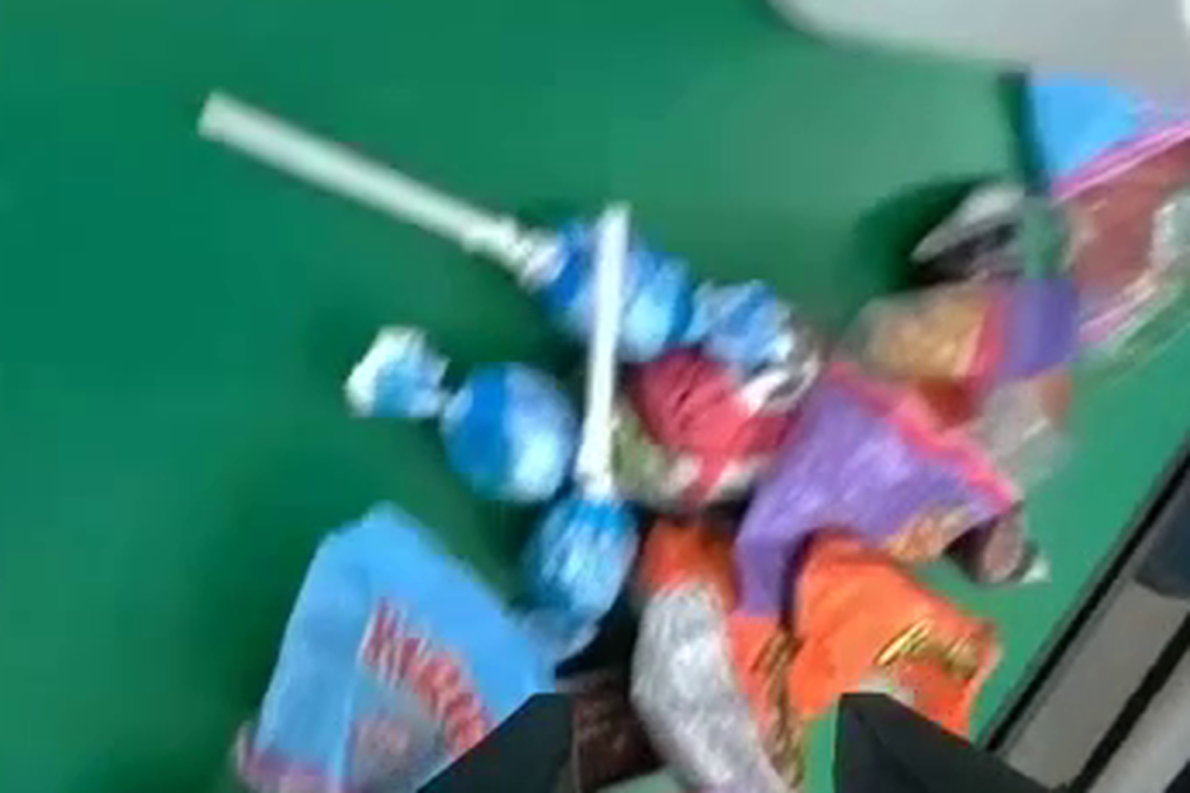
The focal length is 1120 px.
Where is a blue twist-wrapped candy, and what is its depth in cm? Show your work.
Location: (505, 415)
Endpoints: (376, 343), (571, 473)
Apparent span = √((571 − 376)² + (473 − 343)²) = 234 px
Physical span ≈ 3.6 cm
Distance = focal length × physical span / apparent span = 1120 × 3.6 / 234 = 17.2 cm
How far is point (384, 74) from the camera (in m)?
0.158
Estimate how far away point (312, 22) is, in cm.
15.1
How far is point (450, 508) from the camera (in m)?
0.191
